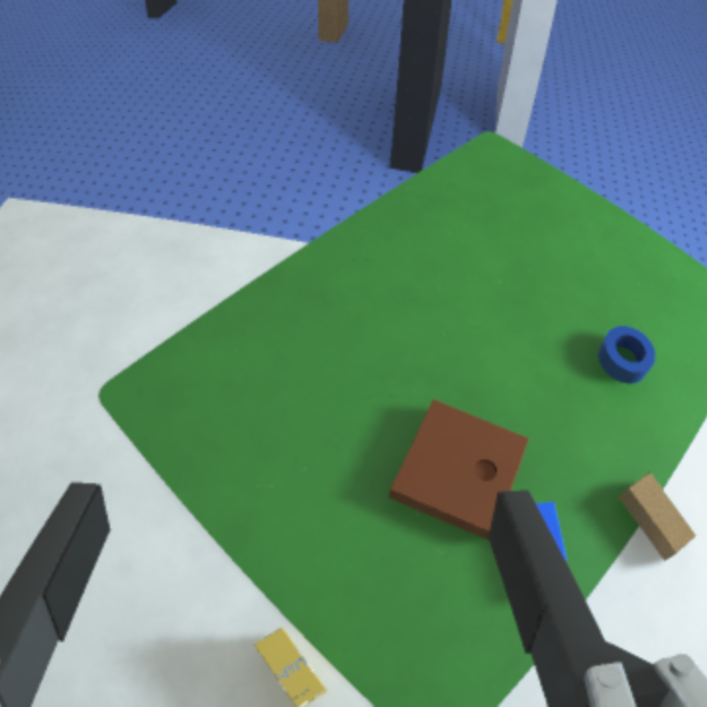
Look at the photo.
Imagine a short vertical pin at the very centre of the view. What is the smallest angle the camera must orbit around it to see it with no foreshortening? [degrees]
55 degrees

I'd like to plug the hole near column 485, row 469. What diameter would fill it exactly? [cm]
1.9 centimetres

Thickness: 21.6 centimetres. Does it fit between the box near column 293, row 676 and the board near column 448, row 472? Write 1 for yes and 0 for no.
0

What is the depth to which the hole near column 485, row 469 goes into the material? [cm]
0.5 centimetres

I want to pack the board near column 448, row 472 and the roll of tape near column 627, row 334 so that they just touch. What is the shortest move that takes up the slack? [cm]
12.2 centimetres

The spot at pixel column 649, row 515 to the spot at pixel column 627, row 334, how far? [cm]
18.1 centimetres

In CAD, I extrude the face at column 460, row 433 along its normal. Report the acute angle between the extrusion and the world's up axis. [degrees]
0 degrees

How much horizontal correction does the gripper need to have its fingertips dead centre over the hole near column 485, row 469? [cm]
19.3 centimetres

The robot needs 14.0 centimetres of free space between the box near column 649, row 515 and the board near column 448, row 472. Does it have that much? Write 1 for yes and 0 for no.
0

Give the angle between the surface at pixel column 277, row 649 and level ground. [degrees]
0 degrees

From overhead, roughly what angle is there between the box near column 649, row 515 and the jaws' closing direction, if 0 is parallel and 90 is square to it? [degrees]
62 degrees

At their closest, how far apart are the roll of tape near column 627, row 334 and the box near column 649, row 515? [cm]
10.0 centimetres

